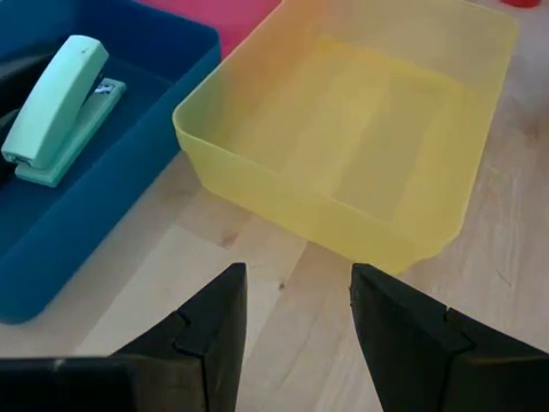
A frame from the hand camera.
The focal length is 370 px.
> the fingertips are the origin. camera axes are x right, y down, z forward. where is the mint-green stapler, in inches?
(-6.2, -3.6, 6.2)
